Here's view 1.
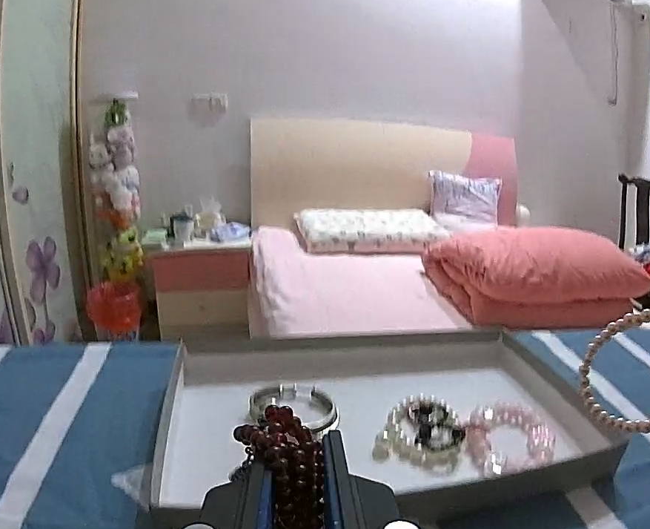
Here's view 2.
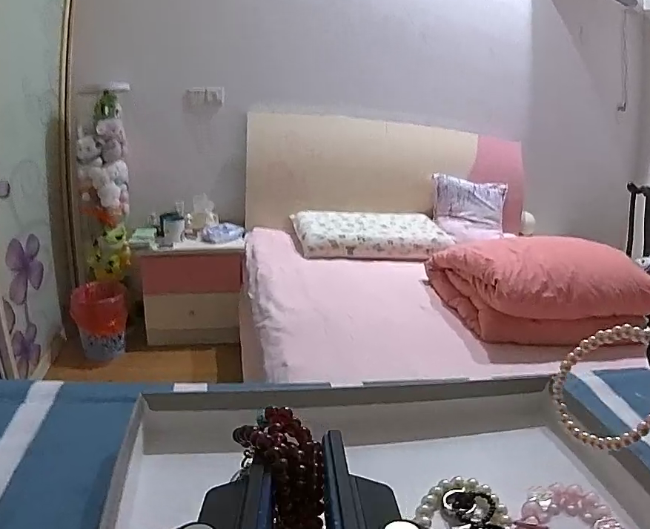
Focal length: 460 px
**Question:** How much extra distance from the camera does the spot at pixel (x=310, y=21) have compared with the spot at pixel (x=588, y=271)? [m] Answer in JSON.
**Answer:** {"result_m": 0.82}

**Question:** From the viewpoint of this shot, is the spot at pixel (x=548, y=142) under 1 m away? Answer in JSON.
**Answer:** {"result": false}

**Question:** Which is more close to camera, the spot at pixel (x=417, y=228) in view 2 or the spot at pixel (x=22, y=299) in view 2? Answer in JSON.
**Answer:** {"result": "spot at pixel (x=22, y=299) in view 2"}

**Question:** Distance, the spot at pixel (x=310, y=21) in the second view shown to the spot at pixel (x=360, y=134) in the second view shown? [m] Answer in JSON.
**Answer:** {"result_m": 0.63}

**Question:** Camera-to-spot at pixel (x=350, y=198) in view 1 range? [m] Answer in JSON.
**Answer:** {"result_m": 2.33}

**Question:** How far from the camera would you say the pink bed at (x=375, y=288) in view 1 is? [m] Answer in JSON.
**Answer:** {"result_m": 1.57}

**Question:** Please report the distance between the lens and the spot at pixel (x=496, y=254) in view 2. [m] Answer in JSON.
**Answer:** {"result_m": 1.30}

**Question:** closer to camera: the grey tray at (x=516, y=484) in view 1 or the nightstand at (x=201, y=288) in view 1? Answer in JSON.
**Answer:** {"result": "grey tray"}

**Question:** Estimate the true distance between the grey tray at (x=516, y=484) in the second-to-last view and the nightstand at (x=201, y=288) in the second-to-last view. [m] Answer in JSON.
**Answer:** {"result_m": 1.91}

